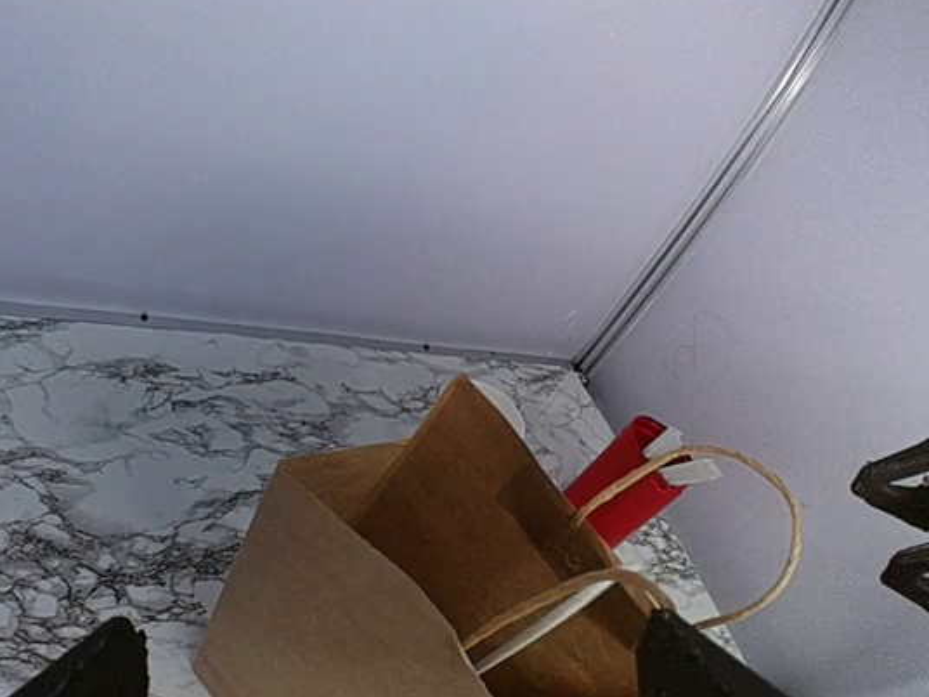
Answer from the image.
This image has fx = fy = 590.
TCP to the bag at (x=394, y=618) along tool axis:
3 inches
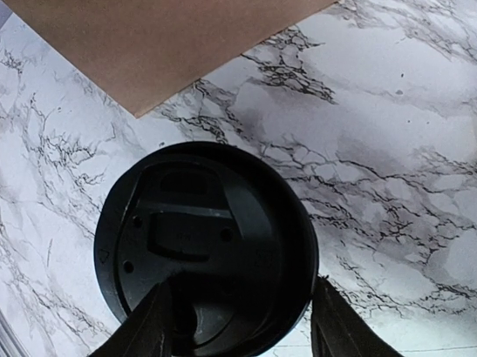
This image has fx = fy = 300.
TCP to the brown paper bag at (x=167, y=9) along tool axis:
6 inches
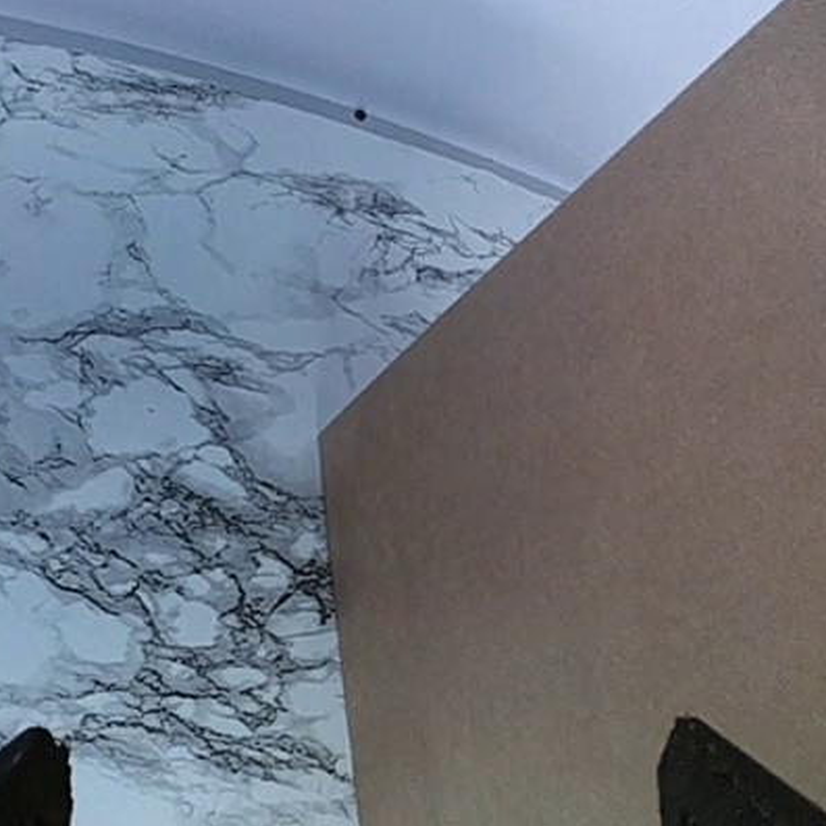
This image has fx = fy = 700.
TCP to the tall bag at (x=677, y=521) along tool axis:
3 inches
